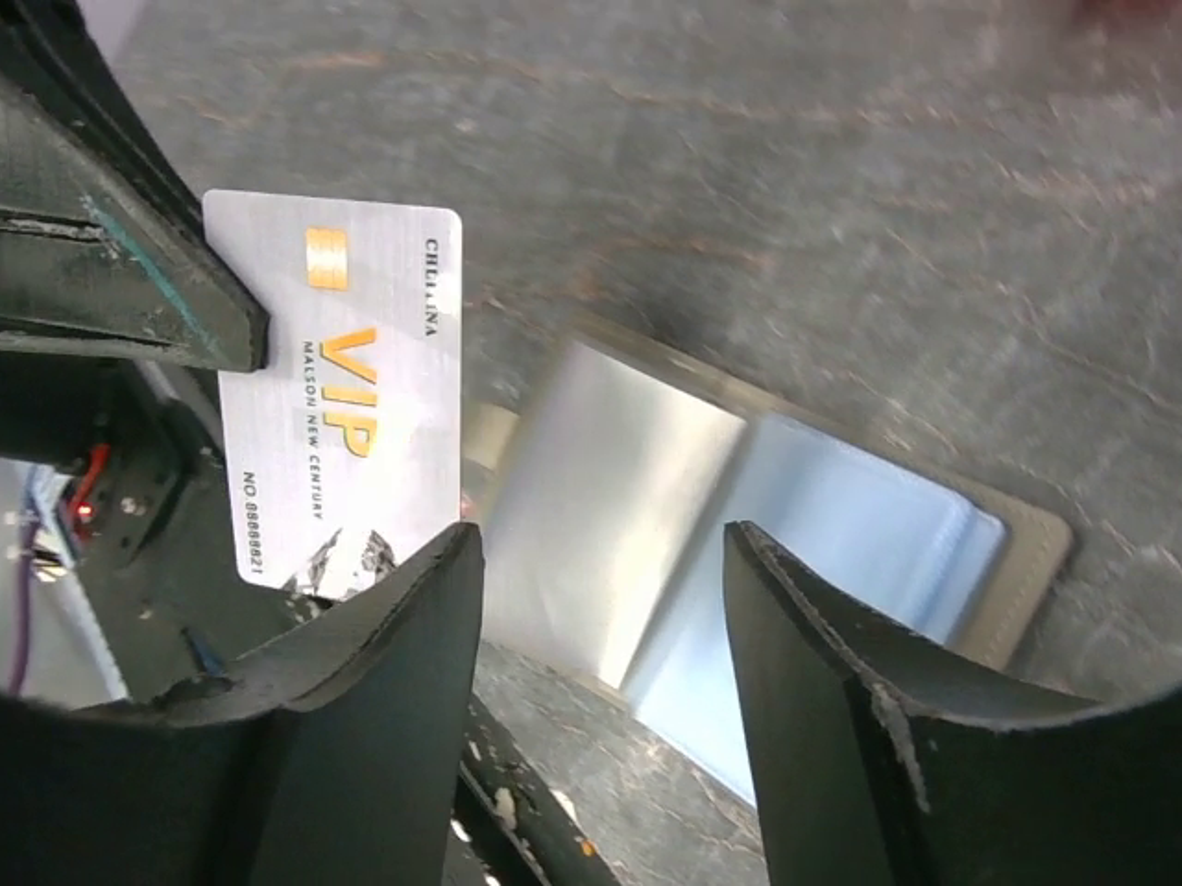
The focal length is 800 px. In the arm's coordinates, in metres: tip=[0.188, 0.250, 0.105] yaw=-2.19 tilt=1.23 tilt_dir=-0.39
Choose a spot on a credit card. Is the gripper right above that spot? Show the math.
Credit card: pixel (344, 416)
Going straight down, the gripper lands at: (781, 582)
Gap right in the picture ≈ -0.047 m
Gap up in the picture ≈ 0.026 m
Picture right, in the arm's axes = (cos(yaw), sin(yaw)) = (cos(-2.19), sin(-2.19)) = (-0.580, -0.814)
Picture up, in the arm's axes = (-sin(yaw), cos(yaw)) = (0.814, -0.580)
Move = gap right * picture right + gap up * picture up = -0.047 * (-0.580, -0.814) + 0.026 * (0.814, -0.580) = (0.048, 0.023) m
Target = tip + move = (0.188, 0.250) + (0.048, 0.023) = (0.236, 0.273) m
Distance to move = sqrt(0.048^2 + 0.023^2) = 0.053 m
Lined up (within 0.02 m)? 0.053 >= 0.02, so no
